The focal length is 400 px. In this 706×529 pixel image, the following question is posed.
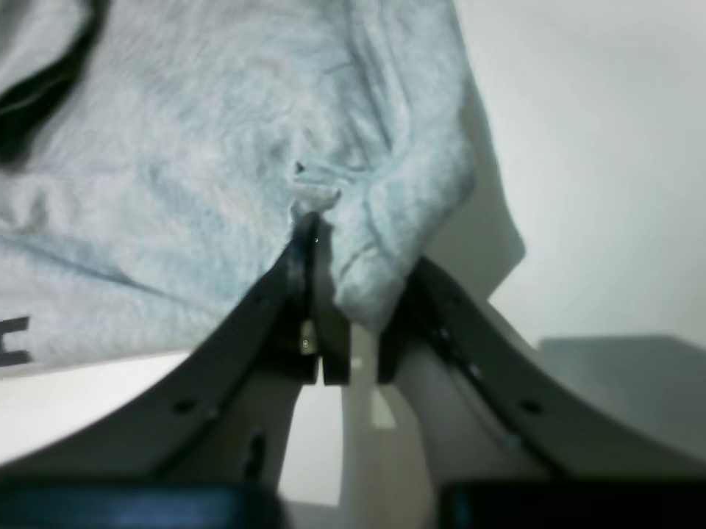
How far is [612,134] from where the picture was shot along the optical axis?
9.9cm

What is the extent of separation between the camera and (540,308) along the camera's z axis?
104 mm

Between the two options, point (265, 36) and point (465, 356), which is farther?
point (265, 36)

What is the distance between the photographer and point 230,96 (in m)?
0.136

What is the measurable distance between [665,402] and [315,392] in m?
0.095

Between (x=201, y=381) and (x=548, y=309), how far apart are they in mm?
85

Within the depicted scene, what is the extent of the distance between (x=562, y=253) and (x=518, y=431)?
2.61 inches

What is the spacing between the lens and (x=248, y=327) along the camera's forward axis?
7.7cm

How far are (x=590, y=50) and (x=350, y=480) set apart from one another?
140 millimetres

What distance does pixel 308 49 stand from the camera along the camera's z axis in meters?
0.127

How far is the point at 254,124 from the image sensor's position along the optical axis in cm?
13.1

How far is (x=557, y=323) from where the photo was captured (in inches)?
4.02

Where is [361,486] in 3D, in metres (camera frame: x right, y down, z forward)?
(0.003, 0.067, 0.122)

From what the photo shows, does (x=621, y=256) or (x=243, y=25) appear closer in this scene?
(x=621, y=256)

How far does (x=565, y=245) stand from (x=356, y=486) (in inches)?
3.67

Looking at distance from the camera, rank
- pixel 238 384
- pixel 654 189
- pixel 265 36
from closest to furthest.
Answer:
pixel 238 384 → pixel 654 189 → pixel 265 36

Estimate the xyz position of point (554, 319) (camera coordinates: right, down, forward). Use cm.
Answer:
(5.3, 1.4, 10.2)

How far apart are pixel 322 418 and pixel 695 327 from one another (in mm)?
104

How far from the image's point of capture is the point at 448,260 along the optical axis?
11.4cm

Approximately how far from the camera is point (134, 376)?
0.485ft

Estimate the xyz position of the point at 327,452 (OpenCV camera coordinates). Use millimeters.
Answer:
(-8, 59, 126)

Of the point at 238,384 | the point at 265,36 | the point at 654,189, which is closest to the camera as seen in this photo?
the point at 238,384

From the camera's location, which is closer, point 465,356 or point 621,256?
point 465,356
